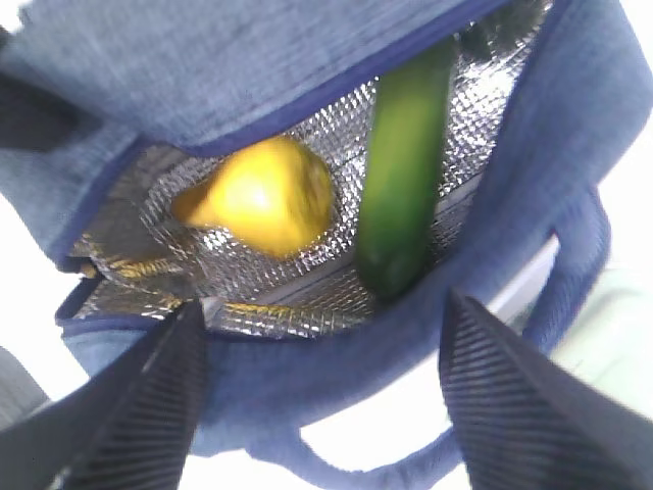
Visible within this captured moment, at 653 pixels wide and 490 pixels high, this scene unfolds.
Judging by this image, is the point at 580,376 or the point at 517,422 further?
the point at 580,376

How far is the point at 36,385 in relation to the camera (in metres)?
0.34

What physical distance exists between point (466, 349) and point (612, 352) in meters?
0.18

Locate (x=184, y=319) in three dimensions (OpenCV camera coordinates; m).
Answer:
(-0.030, 0.019, 0.103)

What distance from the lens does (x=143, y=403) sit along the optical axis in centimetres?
8.1

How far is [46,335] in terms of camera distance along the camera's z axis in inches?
13.36

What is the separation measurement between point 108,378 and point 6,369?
316mm

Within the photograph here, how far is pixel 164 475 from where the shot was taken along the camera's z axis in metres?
0.09

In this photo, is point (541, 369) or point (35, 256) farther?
point (35, 256)

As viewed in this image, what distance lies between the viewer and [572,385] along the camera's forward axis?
81 mm

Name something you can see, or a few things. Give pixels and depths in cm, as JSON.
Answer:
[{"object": "cucumber", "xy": [406, 174], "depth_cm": 22.5}]

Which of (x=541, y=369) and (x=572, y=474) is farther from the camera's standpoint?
(x=541, y=369)

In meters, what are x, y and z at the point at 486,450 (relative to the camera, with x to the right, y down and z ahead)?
(0.029, 0.042, 0.095)

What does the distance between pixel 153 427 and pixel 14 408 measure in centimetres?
31.4

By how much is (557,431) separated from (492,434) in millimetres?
25

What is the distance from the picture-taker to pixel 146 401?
0.08 metres

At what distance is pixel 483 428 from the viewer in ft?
0.32

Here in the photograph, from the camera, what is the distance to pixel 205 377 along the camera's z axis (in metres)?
0.12
